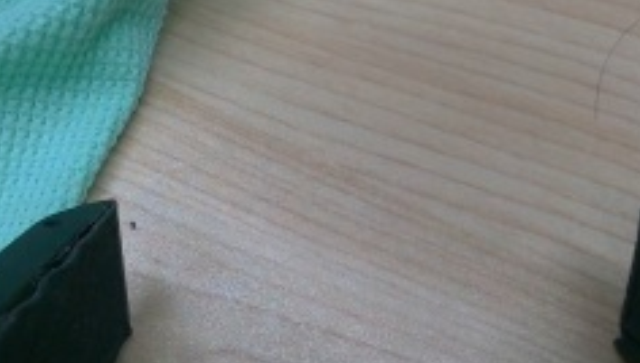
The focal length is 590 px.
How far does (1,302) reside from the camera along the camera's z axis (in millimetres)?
60

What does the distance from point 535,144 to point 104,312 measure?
8.4cm

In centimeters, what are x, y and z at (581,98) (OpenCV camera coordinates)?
(5.4, -1.7, 12.1)

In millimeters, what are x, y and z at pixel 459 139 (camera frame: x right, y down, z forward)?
(28, -8, 117)

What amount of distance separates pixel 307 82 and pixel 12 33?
57 millimetres

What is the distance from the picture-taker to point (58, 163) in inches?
4.37

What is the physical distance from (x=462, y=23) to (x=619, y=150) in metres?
0.043

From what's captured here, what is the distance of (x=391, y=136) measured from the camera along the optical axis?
0.117 m

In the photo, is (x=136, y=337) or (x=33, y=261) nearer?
(x=33, y=261)

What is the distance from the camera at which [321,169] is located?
4.47 inches

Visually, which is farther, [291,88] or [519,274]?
[291,88]

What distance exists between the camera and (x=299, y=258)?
0.105 metres

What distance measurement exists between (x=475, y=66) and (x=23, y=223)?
0.310 feet

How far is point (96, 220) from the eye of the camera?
0.257ft

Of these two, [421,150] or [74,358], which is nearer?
[74,358]

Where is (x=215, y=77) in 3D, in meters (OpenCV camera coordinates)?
(-0.022, -0.022, 0.125)

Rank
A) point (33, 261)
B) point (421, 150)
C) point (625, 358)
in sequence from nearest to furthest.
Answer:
point (33, 261)
point (625, 358)
point (421, 150)

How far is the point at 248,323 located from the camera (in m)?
0.099

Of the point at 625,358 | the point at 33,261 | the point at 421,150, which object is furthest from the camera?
the point at 421,150

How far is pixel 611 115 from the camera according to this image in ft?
0.391

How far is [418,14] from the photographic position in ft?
0.437

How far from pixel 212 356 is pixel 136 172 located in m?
0.040
